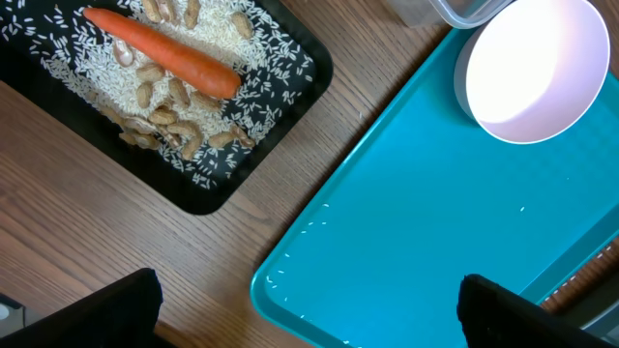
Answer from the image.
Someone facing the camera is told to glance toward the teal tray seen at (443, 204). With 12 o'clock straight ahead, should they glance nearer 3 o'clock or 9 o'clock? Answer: 9 o'clock
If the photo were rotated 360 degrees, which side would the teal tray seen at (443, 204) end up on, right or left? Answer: right
